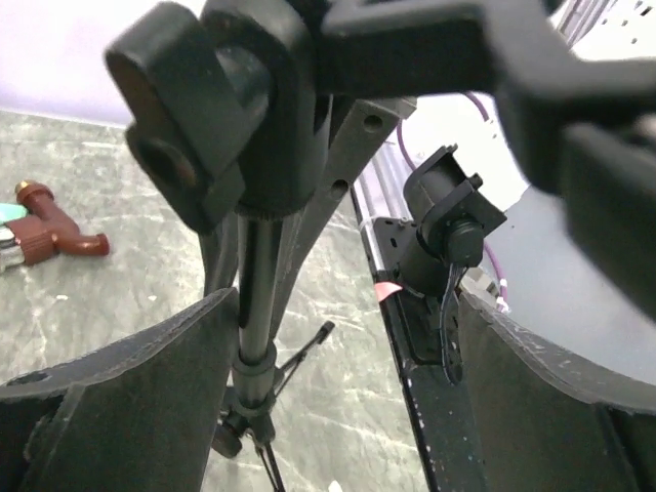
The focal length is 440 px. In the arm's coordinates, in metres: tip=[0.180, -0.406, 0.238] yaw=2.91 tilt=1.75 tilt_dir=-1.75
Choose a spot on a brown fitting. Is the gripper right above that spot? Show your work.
Brown fitting: at (46, 231)
Spot straight below the gripper: below the picture
Offset right in the picture ~ -0.221 m
Offset up in the picture ~ 0.181 m
Picture right, in the arm's axes = (cos(yaw), sin(yaw)) = (cos(2.91), sin(2.91)) = (-0.973, 0.230)
Picture up, in the arm's axes = (-sin(yaw), cos(yaw)) = (-0.230, -0.973)
Move = offset right * picture right + offset up * picture up = -0.221 * (-0.973, 0.230) + 0.181 * (-0.230, -0.973) = (0.173, -0.227) m
Target = tip + move = (0.180, -0.406) + (0.173, -0.227) = (0.353, -0.633) m
Length of the move = sqrt(0.173**2 + (-0.227)**2) = 0.285 m
Lined up (within 0.02 m)? 0.285 >= 0.02, so no
